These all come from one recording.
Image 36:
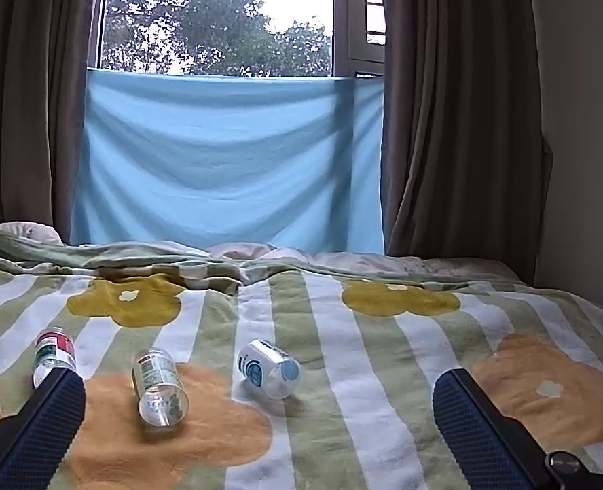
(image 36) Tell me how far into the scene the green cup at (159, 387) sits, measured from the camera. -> approximately 17.0 inches
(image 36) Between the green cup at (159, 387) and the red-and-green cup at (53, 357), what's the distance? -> approximately 6.0 inches
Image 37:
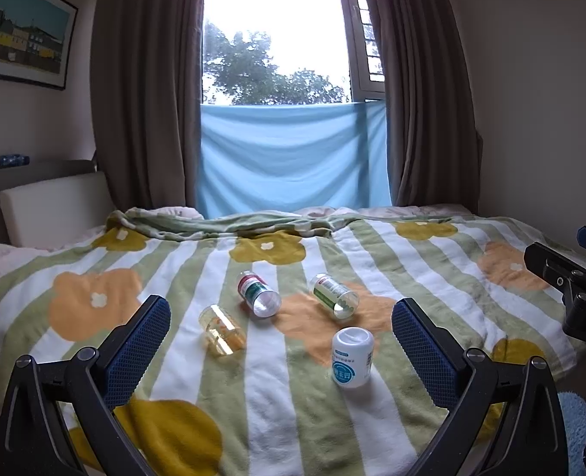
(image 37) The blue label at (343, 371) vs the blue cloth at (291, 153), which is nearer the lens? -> the blue label
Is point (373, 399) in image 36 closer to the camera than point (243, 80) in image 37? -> yes
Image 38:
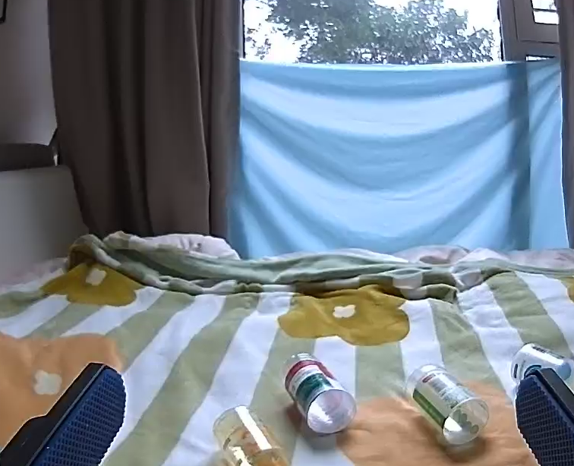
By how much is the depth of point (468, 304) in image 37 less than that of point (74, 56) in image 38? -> 30.3 inches
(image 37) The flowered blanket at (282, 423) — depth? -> approximately 11.9 inches
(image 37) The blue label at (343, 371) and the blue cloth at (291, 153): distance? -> approximately 46.4 inches
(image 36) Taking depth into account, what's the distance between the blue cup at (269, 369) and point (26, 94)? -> approximately 44.7 inches
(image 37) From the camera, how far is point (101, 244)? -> approximately 29.1 inches
